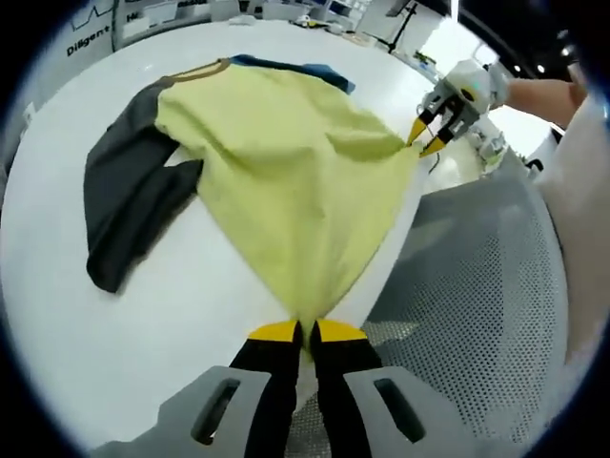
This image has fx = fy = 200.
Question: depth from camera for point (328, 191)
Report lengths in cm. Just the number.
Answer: 17.8

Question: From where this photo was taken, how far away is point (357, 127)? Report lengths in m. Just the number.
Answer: 0.254

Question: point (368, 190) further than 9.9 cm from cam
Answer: yes

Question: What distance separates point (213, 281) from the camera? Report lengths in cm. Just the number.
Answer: 13.1

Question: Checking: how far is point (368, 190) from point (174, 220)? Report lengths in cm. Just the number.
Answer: 19.2

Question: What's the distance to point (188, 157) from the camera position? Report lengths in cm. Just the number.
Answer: 16.5

